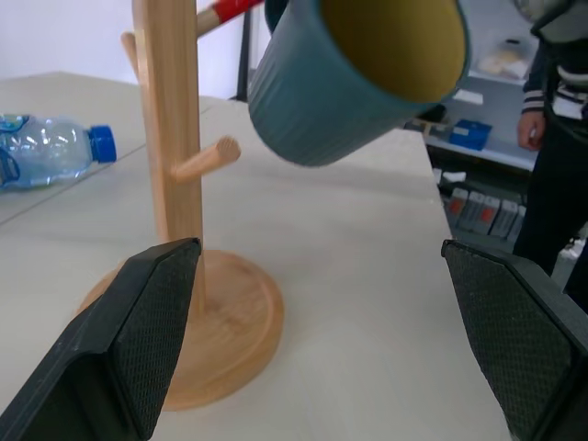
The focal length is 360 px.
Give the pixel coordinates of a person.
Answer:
[551,138]

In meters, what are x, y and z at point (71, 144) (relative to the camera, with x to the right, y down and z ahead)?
(-0.226, -0.078, 0.363)

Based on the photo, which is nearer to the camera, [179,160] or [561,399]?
[561,399]

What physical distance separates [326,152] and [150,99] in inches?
3.38

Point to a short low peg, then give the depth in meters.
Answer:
(207, 159), 0.163 meters

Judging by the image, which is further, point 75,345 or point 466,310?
point 466,310

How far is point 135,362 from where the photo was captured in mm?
64

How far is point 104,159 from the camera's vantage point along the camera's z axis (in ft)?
1.290

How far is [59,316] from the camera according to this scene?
23.7cm

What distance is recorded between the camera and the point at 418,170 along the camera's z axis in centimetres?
52.8

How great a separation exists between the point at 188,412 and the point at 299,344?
8.1 cm

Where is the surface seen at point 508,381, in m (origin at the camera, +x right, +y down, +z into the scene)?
(0.044, 0.033, 0.073)

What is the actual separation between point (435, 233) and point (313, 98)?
0.278 m

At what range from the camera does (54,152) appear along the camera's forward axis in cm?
35.3

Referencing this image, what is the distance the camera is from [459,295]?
9.4cm

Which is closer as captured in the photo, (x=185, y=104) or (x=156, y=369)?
(x=156, y=369)

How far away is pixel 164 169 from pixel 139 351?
12.5cm

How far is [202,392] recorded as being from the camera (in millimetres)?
199

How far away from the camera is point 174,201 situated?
184 mm
